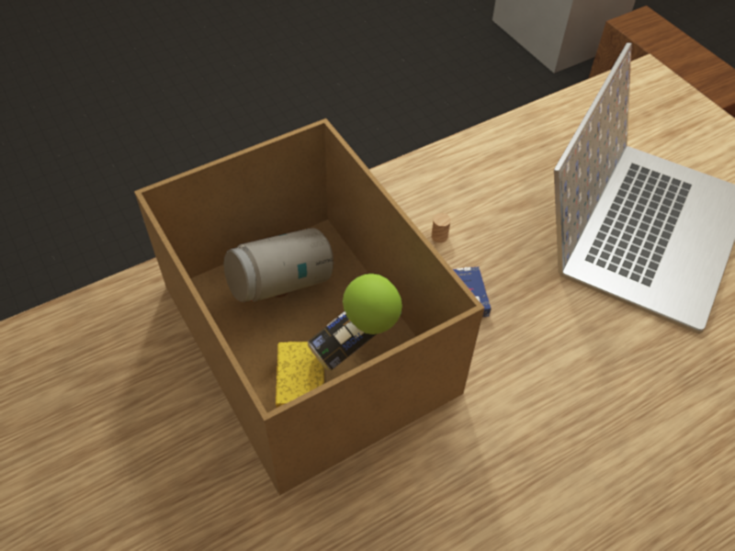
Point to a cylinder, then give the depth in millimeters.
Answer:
(440,228), 1246 millimeters

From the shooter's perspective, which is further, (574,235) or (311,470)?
(574,235)

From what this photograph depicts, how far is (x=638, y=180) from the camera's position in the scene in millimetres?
1355

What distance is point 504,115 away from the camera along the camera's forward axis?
1.476 m

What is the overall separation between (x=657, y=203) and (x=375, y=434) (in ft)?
2.196

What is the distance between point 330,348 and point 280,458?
175mm

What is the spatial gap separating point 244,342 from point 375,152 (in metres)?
1.644

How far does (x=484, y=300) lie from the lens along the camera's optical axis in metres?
1.176

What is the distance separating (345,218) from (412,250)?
0.216 m

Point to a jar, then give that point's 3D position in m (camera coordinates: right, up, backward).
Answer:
(278, 264), at (-0.129, 0.015, -1.099)

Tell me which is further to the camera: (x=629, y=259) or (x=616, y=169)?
(x=616, y=169)

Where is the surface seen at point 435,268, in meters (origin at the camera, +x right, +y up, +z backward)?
(0.090, 0.009, -0.990)

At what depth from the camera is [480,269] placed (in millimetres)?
1243

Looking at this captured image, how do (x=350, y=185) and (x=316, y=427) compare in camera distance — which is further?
(x=350, y=185)

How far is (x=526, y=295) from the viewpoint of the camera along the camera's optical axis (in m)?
1.213

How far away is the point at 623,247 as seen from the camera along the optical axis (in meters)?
1.260

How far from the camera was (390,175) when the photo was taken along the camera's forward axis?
53.94 inches

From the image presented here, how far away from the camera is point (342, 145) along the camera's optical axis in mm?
1102

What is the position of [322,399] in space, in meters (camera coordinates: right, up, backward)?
(-0.052, -0.143, -0.870)
